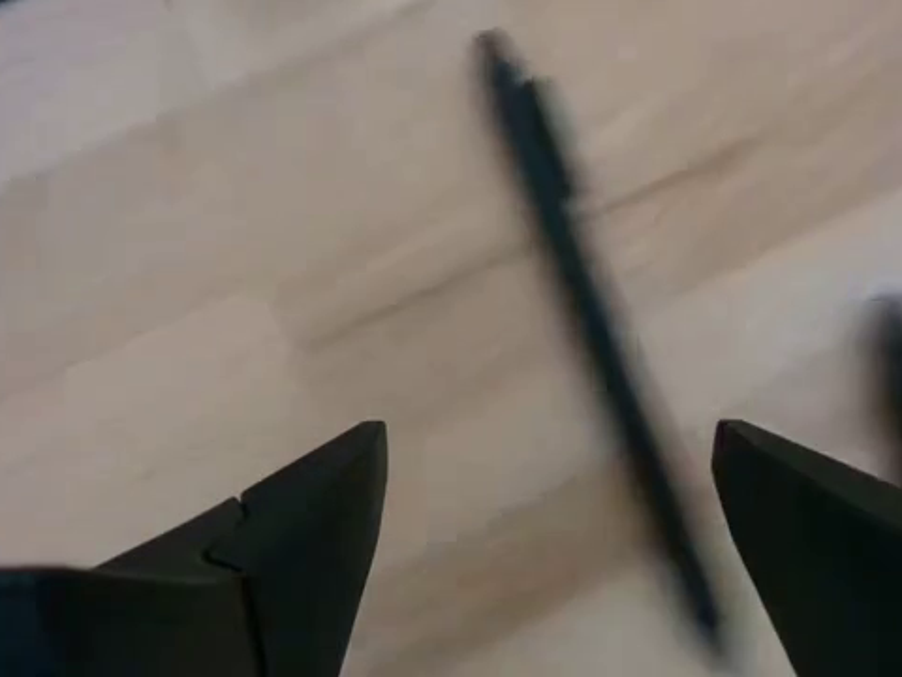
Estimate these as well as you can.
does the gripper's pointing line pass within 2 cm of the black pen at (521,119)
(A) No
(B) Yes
(A) No
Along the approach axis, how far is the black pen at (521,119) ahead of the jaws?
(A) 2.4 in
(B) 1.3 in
(A) 2.4 in
